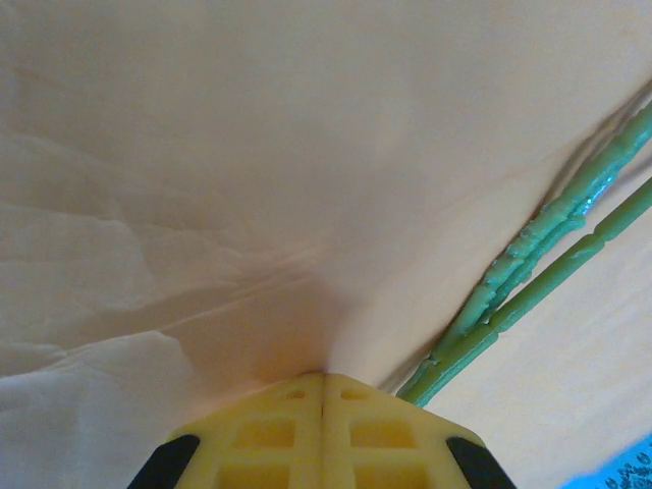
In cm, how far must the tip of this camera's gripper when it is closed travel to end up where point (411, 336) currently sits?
3.0

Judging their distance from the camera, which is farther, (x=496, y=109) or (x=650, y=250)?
(x=650, y=250)

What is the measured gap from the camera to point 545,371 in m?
0.179

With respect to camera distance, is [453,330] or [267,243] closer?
[267,243]

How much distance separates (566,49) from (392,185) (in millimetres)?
41

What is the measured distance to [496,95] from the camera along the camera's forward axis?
0.234 feet

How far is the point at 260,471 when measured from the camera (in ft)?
0.198

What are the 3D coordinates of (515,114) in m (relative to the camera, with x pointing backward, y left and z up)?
(-0.076, -0.038, 0.026)

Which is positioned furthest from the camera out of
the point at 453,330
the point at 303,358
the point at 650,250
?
the point at 650,250

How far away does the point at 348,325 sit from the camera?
0.093 m

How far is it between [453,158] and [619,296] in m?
0.138

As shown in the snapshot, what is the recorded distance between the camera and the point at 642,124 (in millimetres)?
93

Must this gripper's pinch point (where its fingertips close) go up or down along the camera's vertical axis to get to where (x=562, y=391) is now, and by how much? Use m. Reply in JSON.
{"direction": "down", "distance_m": 0.044}

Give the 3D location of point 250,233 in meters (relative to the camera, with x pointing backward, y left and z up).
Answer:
(-0.066, 0.011, 0.002)

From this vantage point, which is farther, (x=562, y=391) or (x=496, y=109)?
(x=562, y=391)

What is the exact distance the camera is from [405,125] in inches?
2.61

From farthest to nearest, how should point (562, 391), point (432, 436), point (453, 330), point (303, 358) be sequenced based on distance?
point (562, 391)
point (453, 330)
point (303, 358)
point (432, 436)

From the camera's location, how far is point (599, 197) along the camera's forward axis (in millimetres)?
108

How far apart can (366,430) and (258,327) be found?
2.8cm

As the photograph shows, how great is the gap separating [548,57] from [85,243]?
83mm

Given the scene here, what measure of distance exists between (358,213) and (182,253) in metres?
0.031

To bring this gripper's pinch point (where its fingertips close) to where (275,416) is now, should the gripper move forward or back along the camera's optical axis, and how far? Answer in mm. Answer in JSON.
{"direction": "back", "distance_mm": 21}

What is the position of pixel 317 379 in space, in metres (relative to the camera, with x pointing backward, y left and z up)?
(-0.087, 0.000, -0.029)

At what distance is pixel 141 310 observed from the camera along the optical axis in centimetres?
6.6

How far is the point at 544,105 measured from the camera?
79mm

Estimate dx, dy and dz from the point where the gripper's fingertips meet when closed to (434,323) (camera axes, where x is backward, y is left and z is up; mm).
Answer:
(-16, -31, 14)

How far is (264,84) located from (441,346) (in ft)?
0.312
